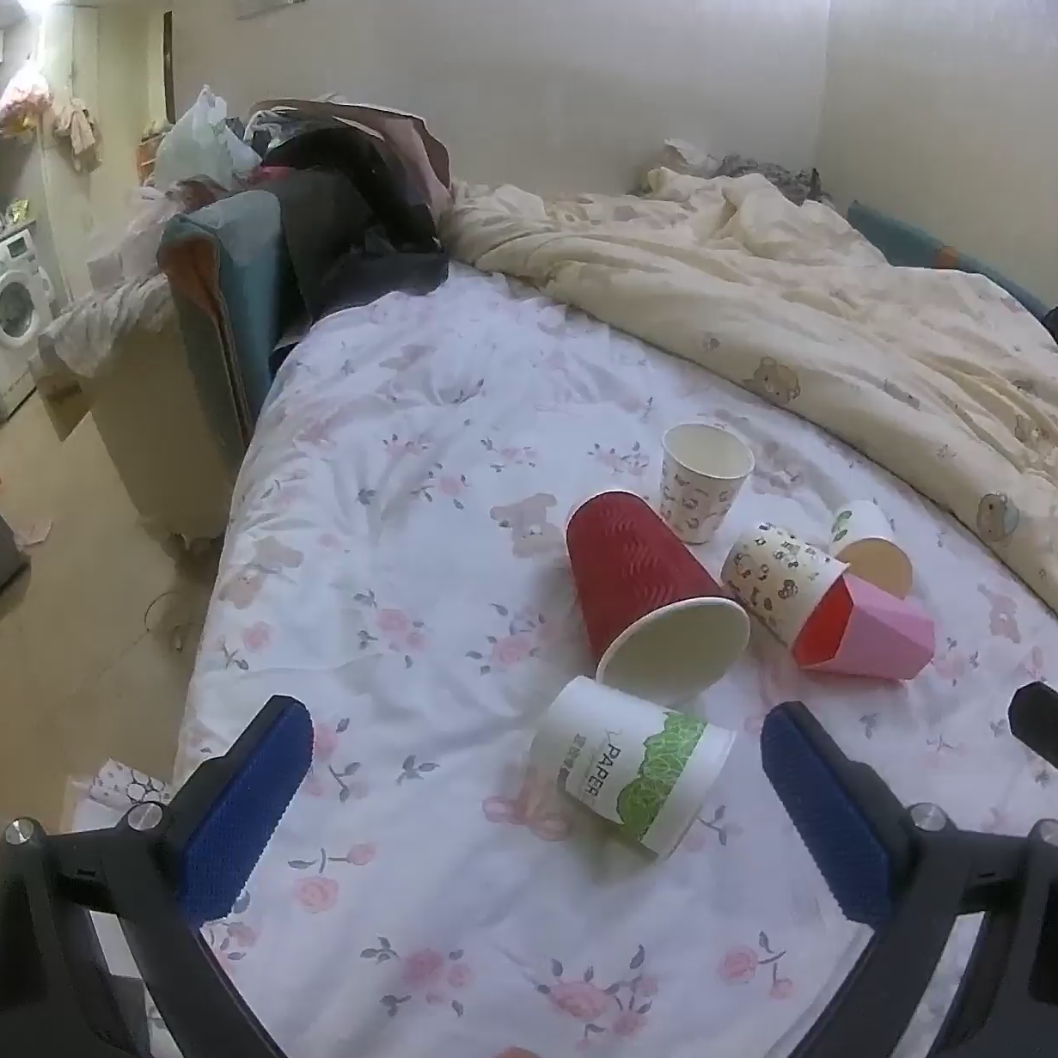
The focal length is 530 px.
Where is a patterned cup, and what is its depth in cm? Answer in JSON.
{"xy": [706, 467], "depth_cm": 36.1}
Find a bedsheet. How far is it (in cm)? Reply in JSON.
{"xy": [429, 914], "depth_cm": 19.8}
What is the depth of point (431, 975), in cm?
17.6
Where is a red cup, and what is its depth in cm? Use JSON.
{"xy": [663, 626], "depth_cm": 25.8}
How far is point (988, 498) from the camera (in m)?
0.38
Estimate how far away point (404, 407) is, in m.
0.49
